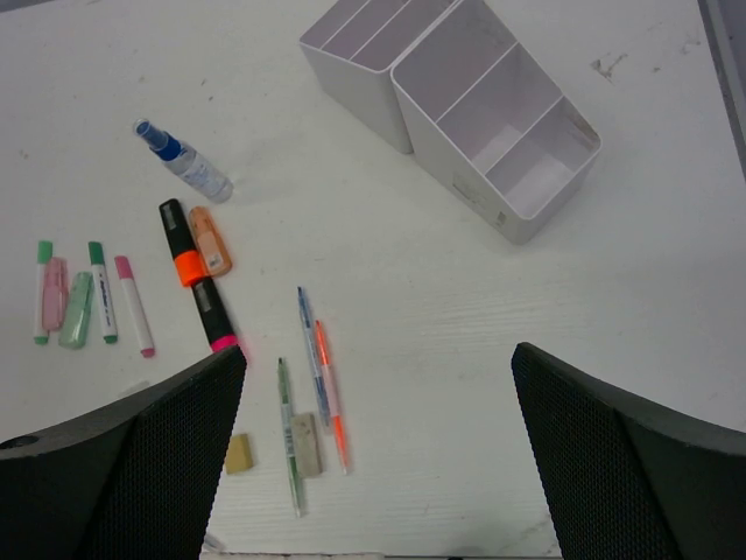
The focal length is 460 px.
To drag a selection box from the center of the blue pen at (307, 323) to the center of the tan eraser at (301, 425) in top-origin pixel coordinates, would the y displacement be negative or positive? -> positive
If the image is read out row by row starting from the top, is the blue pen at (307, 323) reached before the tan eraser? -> yes
